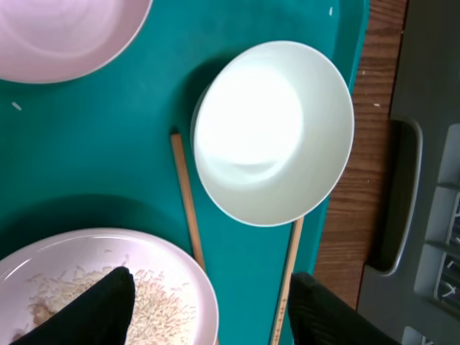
Relative to my fingertips, how far to the side is the chopstick @ (298, 236)? [cm] Positive means right.
+7.8
Project the fingertip-to-chopstick @ (298, 236) vector onto the approach axis: how long is it? [cm]
15.6
